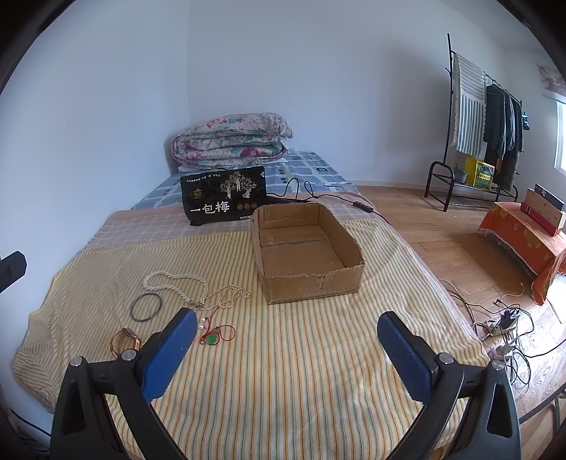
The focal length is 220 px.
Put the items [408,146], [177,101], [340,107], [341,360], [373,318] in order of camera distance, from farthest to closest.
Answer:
[408,146] > [340,107] > [177,101] > [373,318] > [341,360]

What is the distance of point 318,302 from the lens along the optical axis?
0.351 meters

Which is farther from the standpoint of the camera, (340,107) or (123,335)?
(340,107)

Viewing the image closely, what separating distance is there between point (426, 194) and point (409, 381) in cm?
218.6

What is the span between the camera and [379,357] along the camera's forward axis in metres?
0.254

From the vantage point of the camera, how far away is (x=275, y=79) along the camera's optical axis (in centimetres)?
133.9

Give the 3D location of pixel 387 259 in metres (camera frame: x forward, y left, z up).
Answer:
(0.436, -0.222, -0.027)

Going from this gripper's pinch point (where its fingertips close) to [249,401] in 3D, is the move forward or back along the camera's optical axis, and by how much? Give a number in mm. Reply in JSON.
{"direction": "forward", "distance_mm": 87}

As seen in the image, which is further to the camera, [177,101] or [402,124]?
[402,124]

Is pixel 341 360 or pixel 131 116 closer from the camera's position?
pixel 341 360

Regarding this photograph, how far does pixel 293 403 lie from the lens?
213mm

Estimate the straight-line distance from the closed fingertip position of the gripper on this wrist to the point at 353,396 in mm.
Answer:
190

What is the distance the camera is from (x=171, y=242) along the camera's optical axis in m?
0.505

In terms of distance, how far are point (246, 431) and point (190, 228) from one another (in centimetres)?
52.6

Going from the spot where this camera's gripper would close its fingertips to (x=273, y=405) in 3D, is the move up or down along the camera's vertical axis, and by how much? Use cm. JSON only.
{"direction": "down", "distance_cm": 15.5}

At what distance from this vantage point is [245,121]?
3.621 feet

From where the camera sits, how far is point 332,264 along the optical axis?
16.54 inches

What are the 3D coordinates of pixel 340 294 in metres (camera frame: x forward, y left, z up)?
(0.359, -0.096, -0.082)

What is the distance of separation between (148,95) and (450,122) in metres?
2.193

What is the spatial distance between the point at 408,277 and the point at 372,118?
1739mm

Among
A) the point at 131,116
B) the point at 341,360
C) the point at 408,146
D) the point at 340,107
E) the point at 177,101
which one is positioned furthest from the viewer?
the point at 408,146

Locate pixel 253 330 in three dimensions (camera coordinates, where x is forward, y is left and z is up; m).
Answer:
(0.307, 0.047, -0.125)

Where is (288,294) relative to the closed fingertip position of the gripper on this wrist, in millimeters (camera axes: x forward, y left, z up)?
(201, -4, -36)

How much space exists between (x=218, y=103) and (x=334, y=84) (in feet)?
3.144

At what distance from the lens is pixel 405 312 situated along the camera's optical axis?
1.058 ft

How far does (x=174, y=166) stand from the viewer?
1.266 m

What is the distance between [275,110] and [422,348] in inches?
71.75
